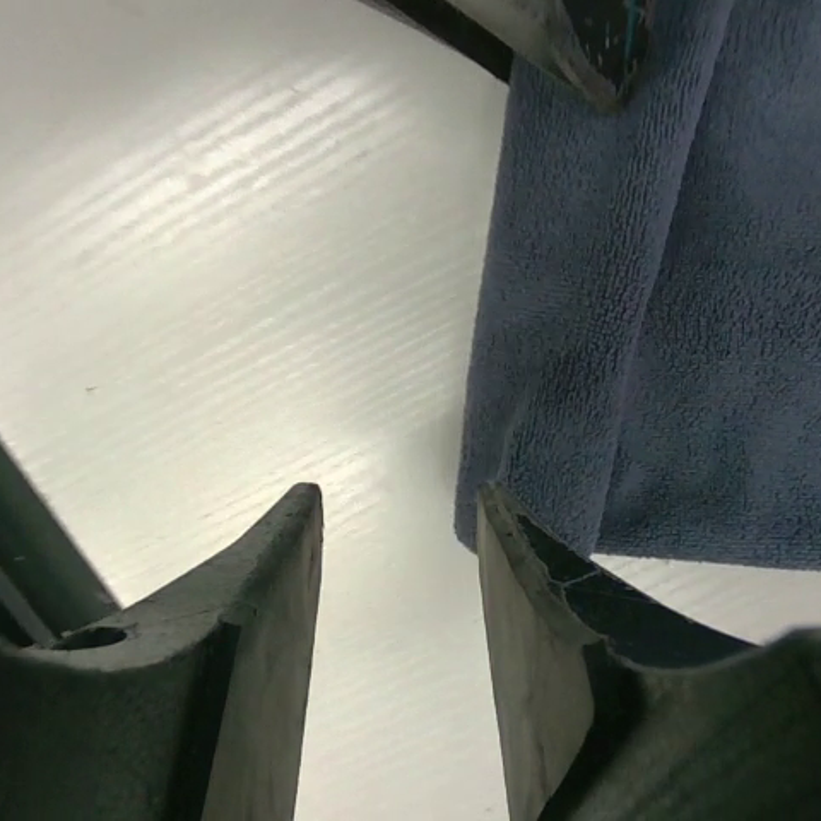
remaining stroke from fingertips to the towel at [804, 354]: 4.3 centimeters
